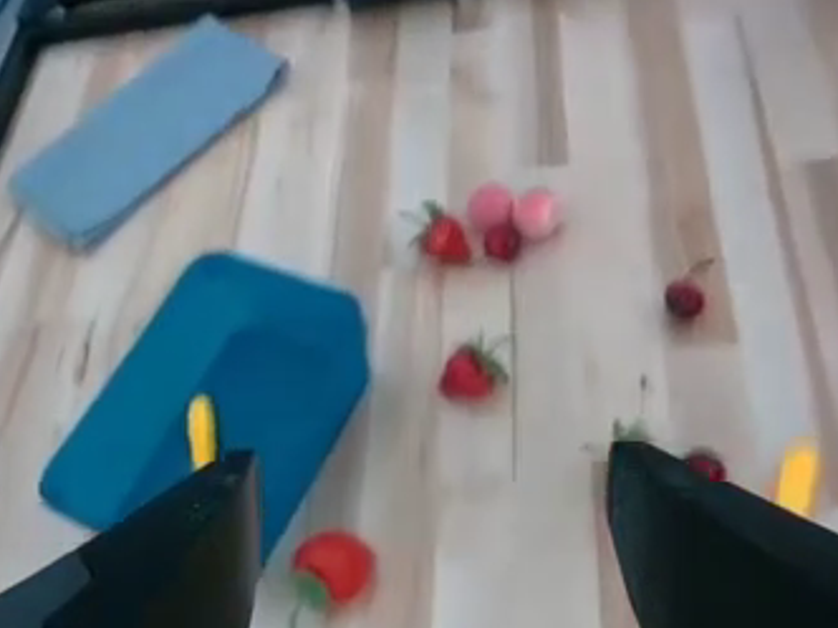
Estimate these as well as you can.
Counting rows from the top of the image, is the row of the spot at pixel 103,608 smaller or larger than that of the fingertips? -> The row number is larger for the spot at pixel 103,608.
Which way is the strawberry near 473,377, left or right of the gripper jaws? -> Horizontally, the strawberry near 473,377 is offset from the gripper to the right.
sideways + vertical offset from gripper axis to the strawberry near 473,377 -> In the tool frame, pointing the fingers straight at the strawberry near 473,377 calls for a shift of 5.9 cm right and 13.1 cm down.
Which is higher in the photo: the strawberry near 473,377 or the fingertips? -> The strawberry near 473,377 is higher in the photo.
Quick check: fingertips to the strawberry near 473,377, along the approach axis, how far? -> The along-axis distance from the fingertips to the strawberry near 473,377 works out to 35.1 cm.
